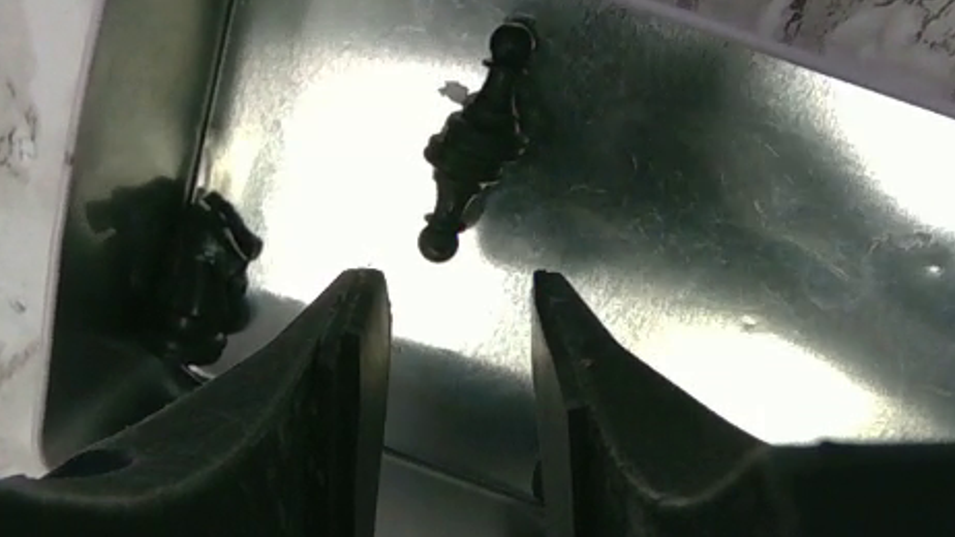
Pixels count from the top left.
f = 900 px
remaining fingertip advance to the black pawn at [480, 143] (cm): 3.0
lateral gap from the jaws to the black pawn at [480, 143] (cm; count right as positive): +0.4
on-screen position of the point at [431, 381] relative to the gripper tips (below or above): below
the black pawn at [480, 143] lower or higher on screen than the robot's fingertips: higher
